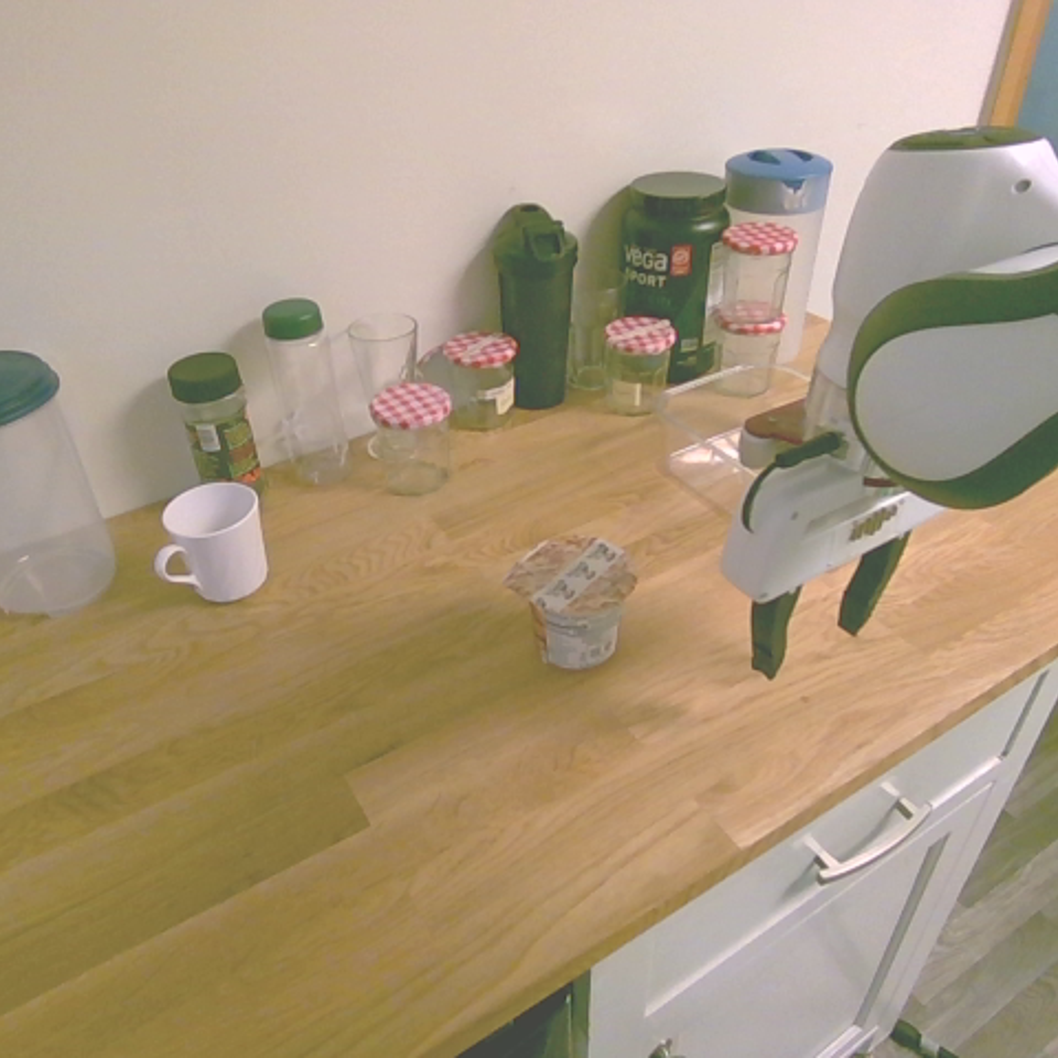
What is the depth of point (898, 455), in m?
0.378
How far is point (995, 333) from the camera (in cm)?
33.5
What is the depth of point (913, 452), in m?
0.370
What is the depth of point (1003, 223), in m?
0.413
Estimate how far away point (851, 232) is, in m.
0.462
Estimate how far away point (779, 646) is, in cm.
58.5
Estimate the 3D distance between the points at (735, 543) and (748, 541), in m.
0.011
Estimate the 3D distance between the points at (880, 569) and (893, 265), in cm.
24.4
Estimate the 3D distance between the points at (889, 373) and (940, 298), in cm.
3.4
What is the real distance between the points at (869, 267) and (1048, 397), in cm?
15.1
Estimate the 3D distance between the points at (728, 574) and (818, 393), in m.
0.119
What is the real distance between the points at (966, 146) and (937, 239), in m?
0.042
